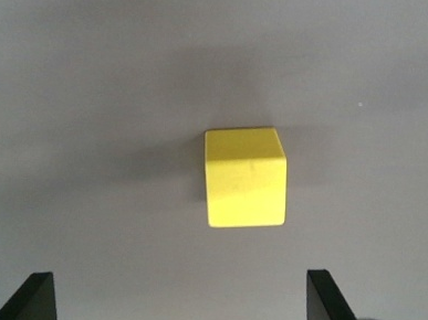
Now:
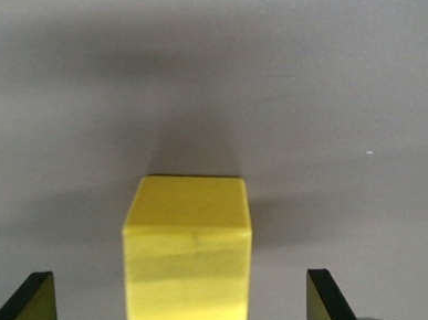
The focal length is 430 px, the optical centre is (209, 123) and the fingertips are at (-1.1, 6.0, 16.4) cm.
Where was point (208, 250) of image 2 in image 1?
[259, 173]
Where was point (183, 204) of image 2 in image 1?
[238, 147]
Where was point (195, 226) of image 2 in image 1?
[249, 159]
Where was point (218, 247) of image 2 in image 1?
[265, 171]
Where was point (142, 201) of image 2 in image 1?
[210, 146]
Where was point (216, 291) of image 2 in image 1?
[265, 199]
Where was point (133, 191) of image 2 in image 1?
[201, 140]
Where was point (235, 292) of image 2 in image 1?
[277, 199]
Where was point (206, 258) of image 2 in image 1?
[258, 178]
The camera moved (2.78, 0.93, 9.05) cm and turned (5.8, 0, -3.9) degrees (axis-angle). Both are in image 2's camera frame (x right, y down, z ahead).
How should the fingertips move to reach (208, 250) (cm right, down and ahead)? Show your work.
In image 1: (259, 173)
Lens distortion: small
Corrected for the turn = (259, 173) rotated by (-5.8, 0, 3.9) degrees = (255, 221)
Disparity in x = 255 - 208 = 47 px
Pixels from centre = 255 - 209 = 46 px
Depth = (focal length * move right - pixels from centre * move ahead) / disparity = (430 * 2.78 - 46 * 9.05) / 47 = (1195.4 - 416.3) / 47 = 779.1 / 47 = 16.6 cm
Right of the camera = (x - centre x) * depth / focal length = (208 - 209) * 16.6 / 430 = 0.0 cm
Down from the camera = (y - centre y) * depth / focal length = (250 - 123) * 16.6 / 430 = 4.9 cm
From the fingertips = (right, down, depth) - fingertips = (0.0, 4.9, 16.6) - (-1.1, 6.0, 16.4) = (1.1, -1.1, 0.2) cm
Between the fingers? yes
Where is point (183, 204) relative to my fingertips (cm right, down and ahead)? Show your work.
In image 1: (238, 147)
Lens distortion: small
Corrected for the turn = (238, 147) rotated by (-5.8, 0, 3.9) degrees = (235, 193)
Disparity in x = 235 - 183 = 52 px
Pixels from centre = 235 - 209 = 26 px
Depth = (focal length * move right - pixels from centre * move ahead) / disparity = (430 * 2.78 - 26 * 9.05) / 52 = (1195.4 - 235.3) / 52 = 960.1 / 52 = 18.5 cm
Right of the camera = (x - centre x) * depth / focal length = (183 - 209) * 18.5 / 430 = -1.1 cm
Down from the camera = (y - centre y) * depth / focal length = (204 - 123) * 18.5 / 430 = 3.5 cm
From the fingertips = (right, down, depth) - fingertips = (-1.1, 3.5, 18.5) - (-1.1, 6.0, 16.4) = (0.0, -2.5, 2.1) cm
Between the fingers? no
